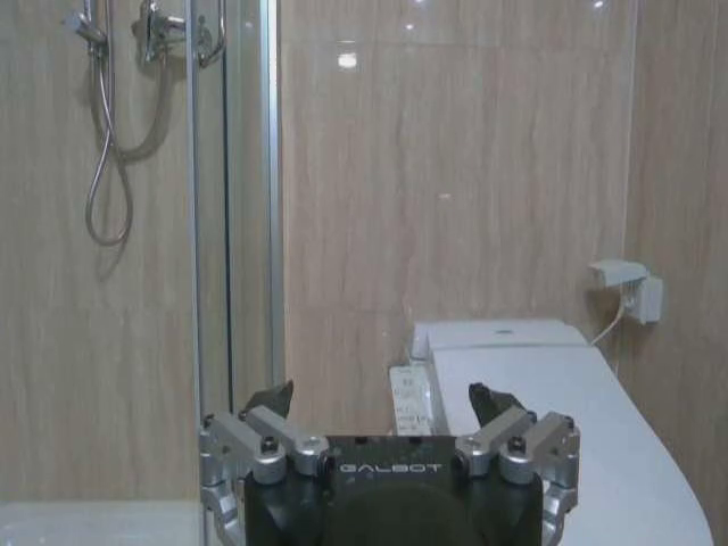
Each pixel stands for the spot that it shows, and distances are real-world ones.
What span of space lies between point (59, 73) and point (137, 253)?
43.1 centimetres

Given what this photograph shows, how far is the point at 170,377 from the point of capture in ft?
3.570

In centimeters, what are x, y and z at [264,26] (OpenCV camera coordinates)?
(-27.2, -51.2, 100.7)

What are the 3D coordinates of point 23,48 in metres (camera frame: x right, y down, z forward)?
(-0.953, -0.481, 1.046)

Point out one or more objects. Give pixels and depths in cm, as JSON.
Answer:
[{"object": "shower hose", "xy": [108, 148], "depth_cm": 103.5}, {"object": "side control panel", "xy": [407, 398], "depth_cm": 81.6}, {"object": "lid", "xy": [614, 466], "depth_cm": 61.3}]

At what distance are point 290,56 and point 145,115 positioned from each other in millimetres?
436

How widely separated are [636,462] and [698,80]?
0.753m

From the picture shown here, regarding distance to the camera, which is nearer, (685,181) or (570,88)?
(685,181)

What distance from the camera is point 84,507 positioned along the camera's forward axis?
1051mm

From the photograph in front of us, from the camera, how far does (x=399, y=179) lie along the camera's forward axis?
1.091 metres

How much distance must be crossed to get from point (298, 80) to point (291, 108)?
63mm

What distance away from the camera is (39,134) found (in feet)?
3.453

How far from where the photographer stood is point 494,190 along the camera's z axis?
3.619ft

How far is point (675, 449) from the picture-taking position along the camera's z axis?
96.4 centimetres

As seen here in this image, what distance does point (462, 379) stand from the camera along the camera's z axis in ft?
2.490

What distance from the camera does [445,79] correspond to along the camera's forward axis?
108.1 cm

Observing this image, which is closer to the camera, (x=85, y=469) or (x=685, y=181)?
(x=685, y=181)
